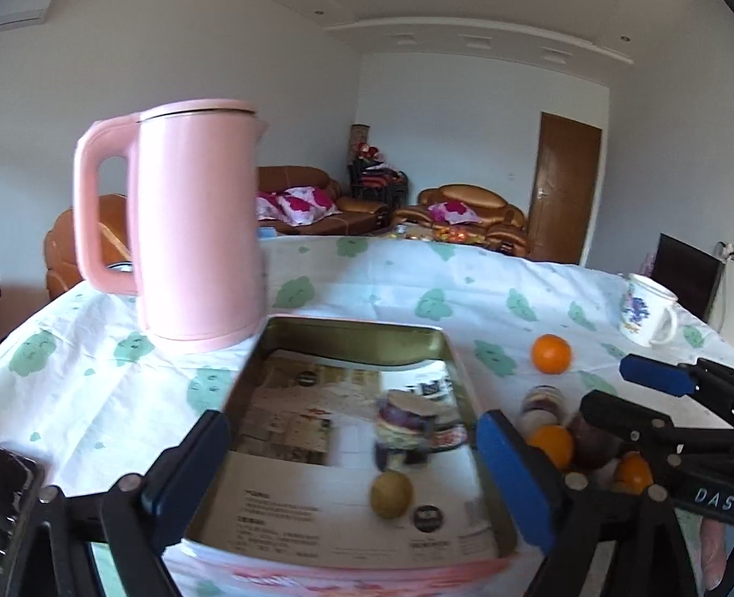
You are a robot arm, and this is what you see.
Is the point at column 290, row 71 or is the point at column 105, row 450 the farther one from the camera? The point at column 290, row 71
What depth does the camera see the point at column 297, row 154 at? About 348 cm
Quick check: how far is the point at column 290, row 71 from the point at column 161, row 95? About 166 cm
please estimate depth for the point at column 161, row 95 About 178 cm
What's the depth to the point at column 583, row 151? About 331 cm
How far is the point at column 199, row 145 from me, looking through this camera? About 22 cm
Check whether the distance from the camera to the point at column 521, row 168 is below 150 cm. No
